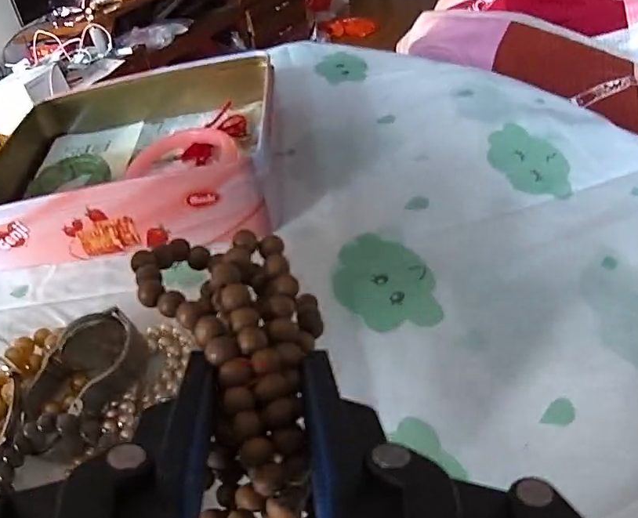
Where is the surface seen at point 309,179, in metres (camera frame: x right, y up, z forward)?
(-0.005, 0.048, 0.286)

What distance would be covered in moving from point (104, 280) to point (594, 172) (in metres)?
0.28

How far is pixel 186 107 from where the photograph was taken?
35.8 cm

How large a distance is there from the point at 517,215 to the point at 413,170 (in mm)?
70

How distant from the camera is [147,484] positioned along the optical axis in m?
0.07

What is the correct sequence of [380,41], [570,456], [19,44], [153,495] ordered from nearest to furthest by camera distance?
[153,495]
[570,456]
[19,44]
[380,41]

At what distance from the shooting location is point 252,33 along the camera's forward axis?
171.7 cm

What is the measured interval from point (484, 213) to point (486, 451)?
0.13m

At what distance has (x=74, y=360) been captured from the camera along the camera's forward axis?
18.2 centimetres

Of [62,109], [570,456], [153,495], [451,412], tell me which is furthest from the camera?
[62,109]

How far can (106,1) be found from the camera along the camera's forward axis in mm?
1205

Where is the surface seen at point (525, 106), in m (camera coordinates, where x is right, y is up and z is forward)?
(0.144, 0.101, 0.295)

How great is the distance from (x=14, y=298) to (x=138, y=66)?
1.23m

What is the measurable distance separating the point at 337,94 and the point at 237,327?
0.917 feet

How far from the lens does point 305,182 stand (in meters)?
0.28

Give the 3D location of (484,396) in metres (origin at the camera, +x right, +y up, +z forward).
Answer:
(0.062, -0.050, 0.165)

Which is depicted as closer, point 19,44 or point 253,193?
point 253,193

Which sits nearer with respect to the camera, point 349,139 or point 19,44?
point 349,139

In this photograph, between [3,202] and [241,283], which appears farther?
[3,202]

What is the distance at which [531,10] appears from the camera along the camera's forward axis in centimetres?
63.6

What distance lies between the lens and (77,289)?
242mm

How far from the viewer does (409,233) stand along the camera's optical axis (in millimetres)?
237

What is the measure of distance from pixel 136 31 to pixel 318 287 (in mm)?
1424
